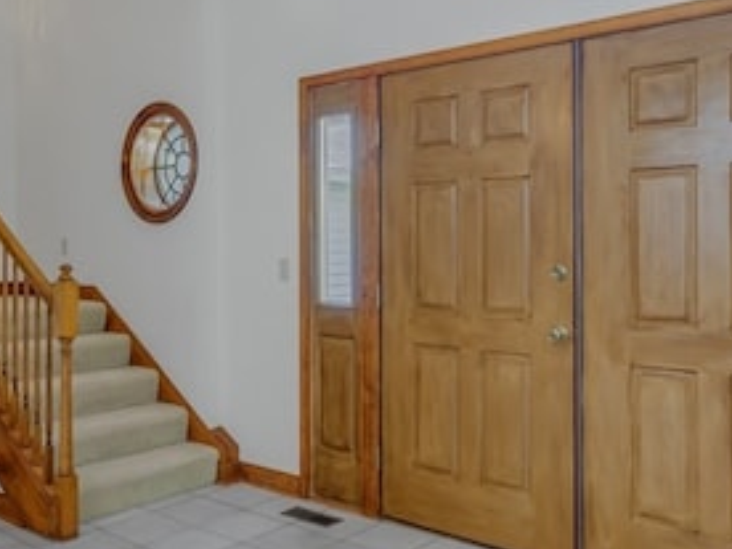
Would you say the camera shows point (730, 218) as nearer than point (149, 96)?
Yes

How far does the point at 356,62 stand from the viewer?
3.80 metres

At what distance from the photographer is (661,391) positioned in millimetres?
3053

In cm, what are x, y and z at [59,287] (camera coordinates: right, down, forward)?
(-137, 6, 347)

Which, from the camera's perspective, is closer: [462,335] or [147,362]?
[462,335]

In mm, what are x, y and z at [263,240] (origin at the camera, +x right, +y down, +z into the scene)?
(-551, -182, 4210)

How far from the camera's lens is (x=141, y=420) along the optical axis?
4.24 metres

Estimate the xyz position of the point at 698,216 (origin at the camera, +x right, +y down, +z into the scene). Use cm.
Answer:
(114, -20, 295)

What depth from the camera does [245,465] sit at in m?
4.35

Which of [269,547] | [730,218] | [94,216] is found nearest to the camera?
[730,218]

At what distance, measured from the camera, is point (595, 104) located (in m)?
3.14

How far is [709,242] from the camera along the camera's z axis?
2.93 m

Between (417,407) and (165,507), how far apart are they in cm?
134

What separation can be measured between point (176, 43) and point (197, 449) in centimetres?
230

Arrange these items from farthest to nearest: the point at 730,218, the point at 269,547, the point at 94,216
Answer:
the point at 94,216 > the point at 269,547 > the point at 730,218

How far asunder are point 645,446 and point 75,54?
4.14m

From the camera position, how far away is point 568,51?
10.5 feet

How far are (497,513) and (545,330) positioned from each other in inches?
31.9

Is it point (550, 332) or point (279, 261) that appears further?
point (279, 261)

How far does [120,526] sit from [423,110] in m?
2.34

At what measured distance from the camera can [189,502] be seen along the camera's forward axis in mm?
3985

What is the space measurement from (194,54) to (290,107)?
0.78 metres

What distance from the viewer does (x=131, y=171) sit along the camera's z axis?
4.83m
